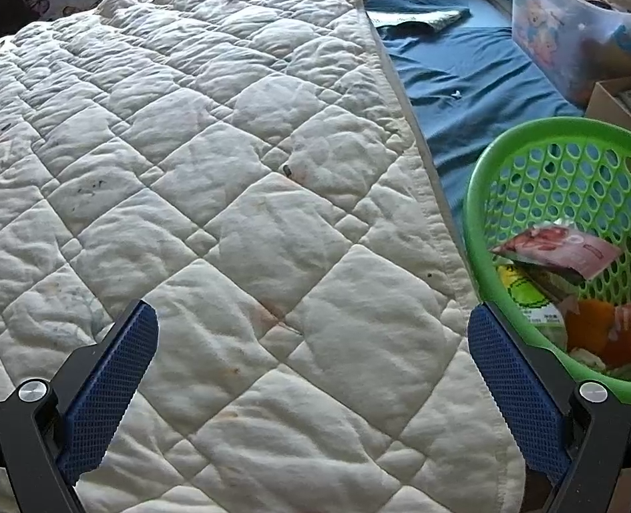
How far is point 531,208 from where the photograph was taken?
1.246ft

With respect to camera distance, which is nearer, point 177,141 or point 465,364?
point 465,364

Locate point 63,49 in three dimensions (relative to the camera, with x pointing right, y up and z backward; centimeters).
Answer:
(-35.1, 26.9, -43.6)

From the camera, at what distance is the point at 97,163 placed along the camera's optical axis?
0.28 meters

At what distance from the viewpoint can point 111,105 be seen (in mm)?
329

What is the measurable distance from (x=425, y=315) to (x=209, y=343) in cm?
10.4

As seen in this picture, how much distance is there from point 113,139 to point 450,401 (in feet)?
0.99

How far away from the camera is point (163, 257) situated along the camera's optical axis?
226 millimetres

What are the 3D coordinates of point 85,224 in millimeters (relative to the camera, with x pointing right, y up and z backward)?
(-154, 16, -245)

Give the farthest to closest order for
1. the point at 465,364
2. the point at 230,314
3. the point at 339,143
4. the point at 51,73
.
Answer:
1. the point at 51,73
2. the point at 339,143
3. the point at 230,314
4. the point at 465,364

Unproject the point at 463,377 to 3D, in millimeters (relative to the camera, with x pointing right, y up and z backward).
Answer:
(66, -57, -175)

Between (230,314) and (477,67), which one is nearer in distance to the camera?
(230,314)

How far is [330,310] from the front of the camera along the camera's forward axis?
0.658ft

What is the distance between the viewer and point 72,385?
0.247 feet

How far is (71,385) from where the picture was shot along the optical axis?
0.07 m

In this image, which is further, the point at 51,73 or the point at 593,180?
the point at 51,73

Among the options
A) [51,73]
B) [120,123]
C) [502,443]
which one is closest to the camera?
[502,443]

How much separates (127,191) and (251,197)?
92mm

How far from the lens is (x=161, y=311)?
204 millimetres

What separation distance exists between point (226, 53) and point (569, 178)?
1.207ft

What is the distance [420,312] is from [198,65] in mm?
312

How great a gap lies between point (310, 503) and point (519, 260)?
0.29m

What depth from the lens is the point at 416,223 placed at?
0.735 feet
